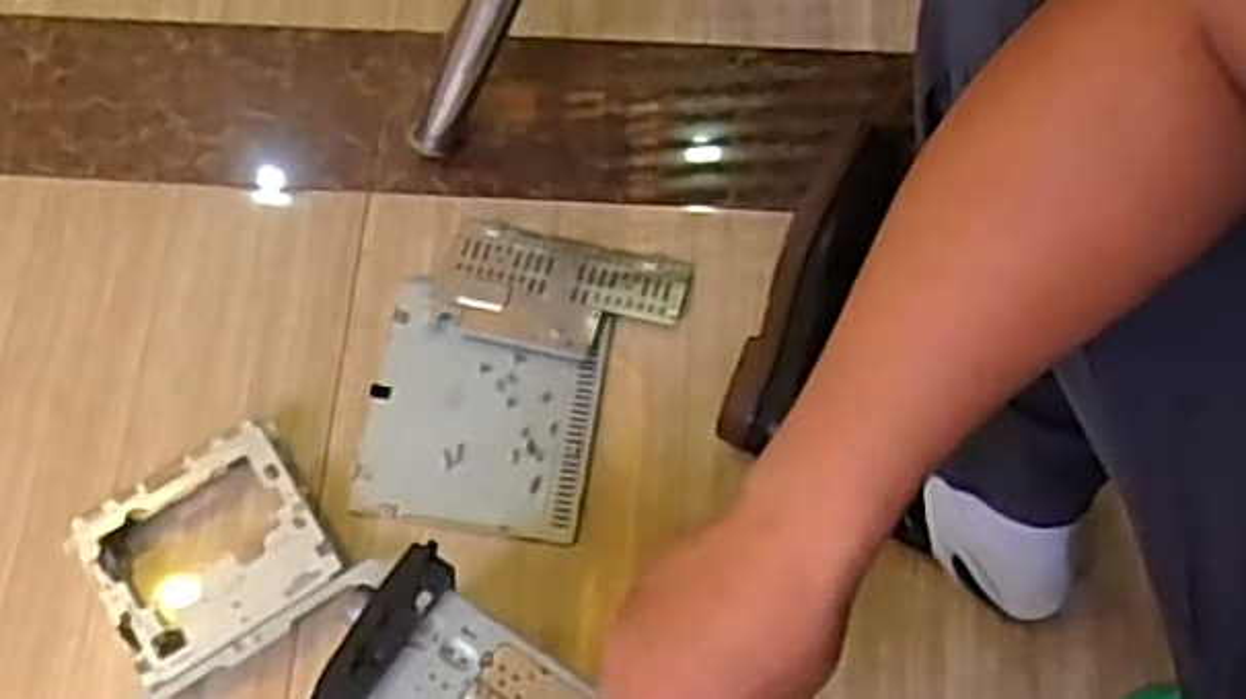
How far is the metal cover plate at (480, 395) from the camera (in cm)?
88.3
